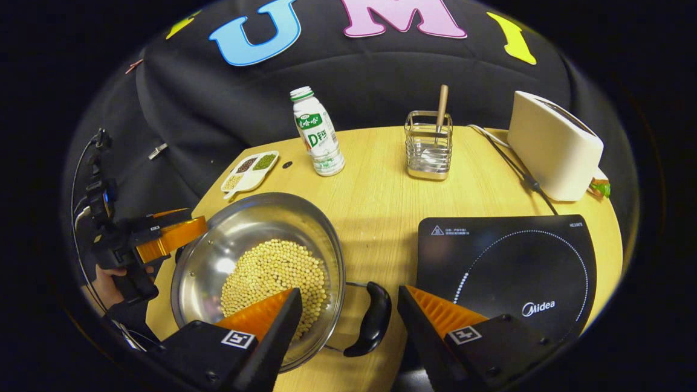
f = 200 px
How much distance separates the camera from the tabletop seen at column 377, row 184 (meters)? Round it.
Depth: 0.35 m.

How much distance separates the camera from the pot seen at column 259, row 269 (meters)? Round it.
Depth: 0.24 m.

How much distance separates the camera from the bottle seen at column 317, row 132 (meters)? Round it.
Depth: 0.32 m.

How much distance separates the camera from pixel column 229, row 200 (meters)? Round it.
Depth: 0.43 m.

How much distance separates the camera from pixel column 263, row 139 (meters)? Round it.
Depth: 0.69 m.

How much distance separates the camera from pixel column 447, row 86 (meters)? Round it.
Depth: 0.47 m.

